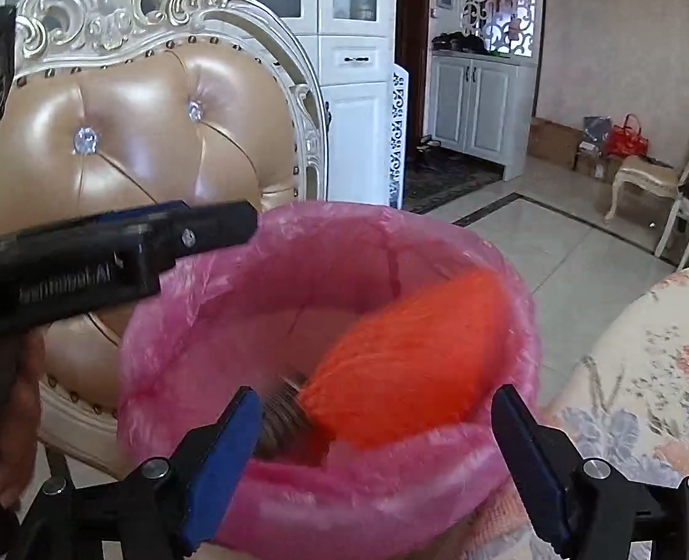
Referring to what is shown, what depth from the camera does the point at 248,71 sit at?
387mm

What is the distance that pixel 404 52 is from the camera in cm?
268.2

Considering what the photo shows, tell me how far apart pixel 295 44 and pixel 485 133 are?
2711mm

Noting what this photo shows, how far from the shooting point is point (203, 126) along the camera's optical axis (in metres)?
0.347

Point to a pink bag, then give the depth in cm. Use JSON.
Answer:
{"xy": [312, 222], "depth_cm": 29.0}

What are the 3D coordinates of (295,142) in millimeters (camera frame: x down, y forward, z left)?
(-180, 476, 66)

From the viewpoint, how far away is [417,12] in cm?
245.5

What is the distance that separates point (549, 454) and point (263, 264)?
25.0 centimetres

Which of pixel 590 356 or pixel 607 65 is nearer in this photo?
pixel 590 356

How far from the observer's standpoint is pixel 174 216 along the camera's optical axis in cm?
12.6

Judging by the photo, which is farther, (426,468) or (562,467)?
(426,468)

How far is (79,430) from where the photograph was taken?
0.915 feet

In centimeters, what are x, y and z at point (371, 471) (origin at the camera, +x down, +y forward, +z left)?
(6.8, 12.4, -0.9)

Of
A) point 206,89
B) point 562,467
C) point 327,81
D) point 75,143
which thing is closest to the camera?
point 562,467

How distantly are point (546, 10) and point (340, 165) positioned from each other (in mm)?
3235

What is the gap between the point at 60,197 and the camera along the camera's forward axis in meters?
0.238

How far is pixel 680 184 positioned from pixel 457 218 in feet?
5.094

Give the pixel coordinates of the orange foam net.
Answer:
[411,357]

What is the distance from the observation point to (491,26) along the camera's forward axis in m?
2.470
